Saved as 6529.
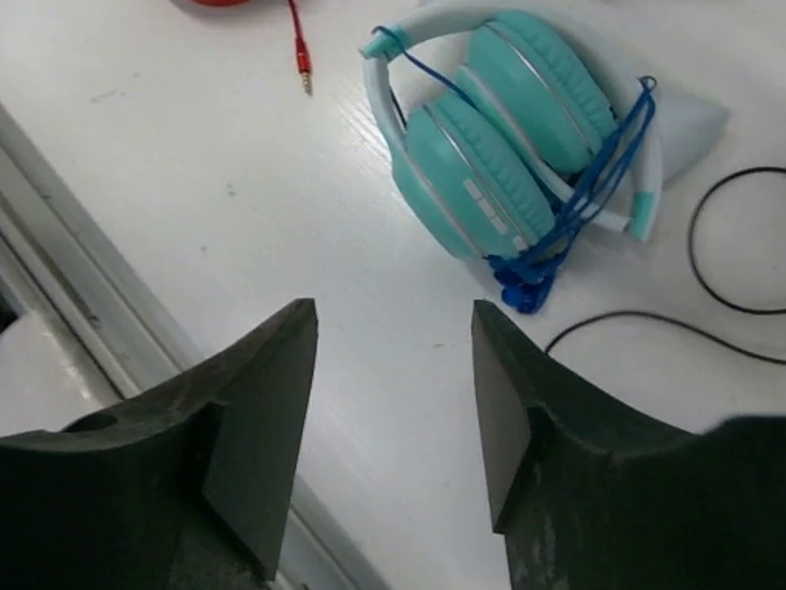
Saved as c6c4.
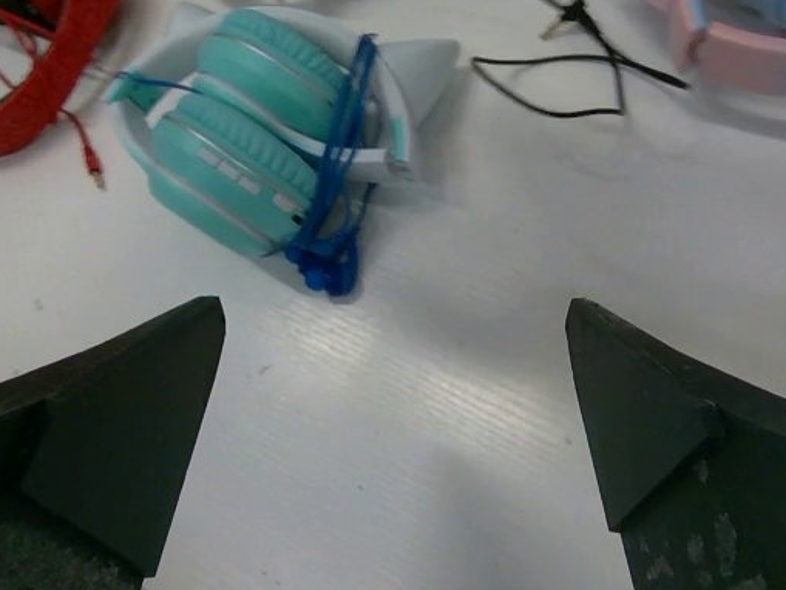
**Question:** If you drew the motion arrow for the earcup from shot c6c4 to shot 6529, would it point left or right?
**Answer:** Right.

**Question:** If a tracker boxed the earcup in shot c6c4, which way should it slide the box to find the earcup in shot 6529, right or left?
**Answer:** Right.

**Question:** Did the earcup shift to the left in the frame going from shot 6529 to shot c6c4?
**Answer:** Yes.

